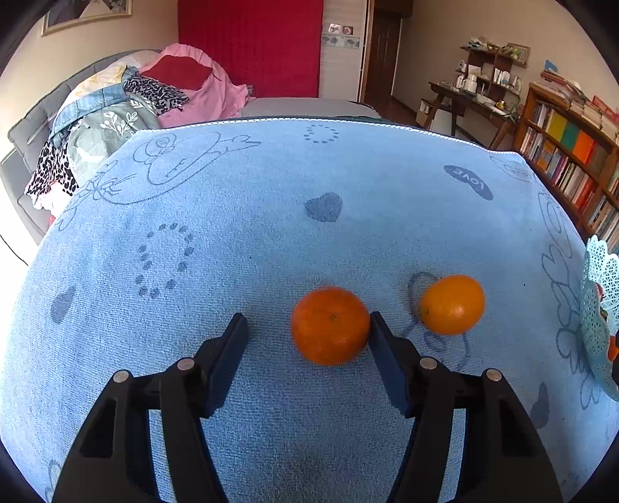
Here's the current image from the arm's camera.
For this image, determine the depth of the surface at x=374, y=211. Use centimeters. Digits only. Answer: 18.9
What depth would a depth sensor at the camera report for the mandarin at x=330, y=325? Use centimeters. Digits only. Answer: 10.0
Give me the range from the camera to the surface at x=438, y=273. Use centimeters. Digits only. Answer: 15.4
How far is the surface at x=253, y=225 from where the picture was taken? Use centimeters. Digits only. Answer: 17.0
